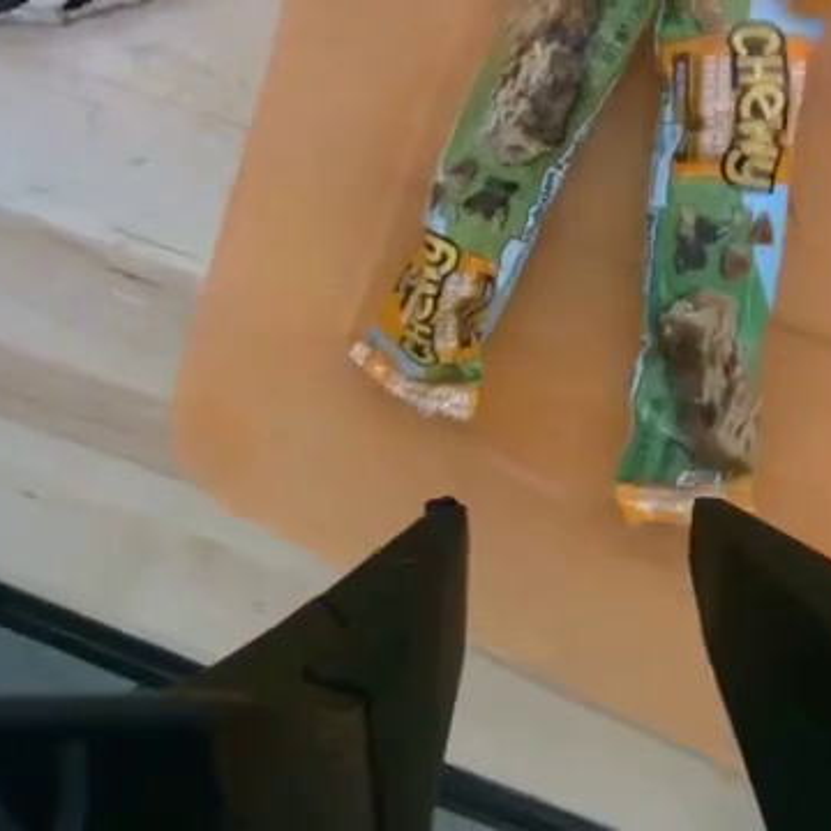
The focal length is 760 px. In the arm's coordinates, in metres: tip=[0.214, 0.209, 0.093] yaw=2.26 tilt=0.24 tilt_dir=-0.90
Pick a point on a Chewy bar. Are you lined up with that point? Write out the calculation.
Chewy bar: at (557, 65)
Where the gripper would land: (644, 374)
Gap right in the picture ~ -0.024 m
Gap up in the picture ~ 0.069 m
Picture right, in the arm's axes = (cos(yaw), sin(yaw)) = (cos(2.26), sin(2.26)) = (-0.636, 0.772)
Picture up, in the arm's axes = (-sin(yaw), cos(yaw)) = (-0.772, -0.636)
Move = gap right * picture right + gap up * picture up = -0.024 * (-0.636, 0.772) + 0.069 * (-0.772, -0.636) = (-0.038, -0.062) m
Target = tip + move = (0.214, 0.209) + (-0.038, -0.062) = (0.176, 0.147) m
Length of the move = sqrt((-0.038)**2 + (-0.062)**2) = 0.073 m
Lined up (within 0.02 m)? 0.073 >= 0.02, so no
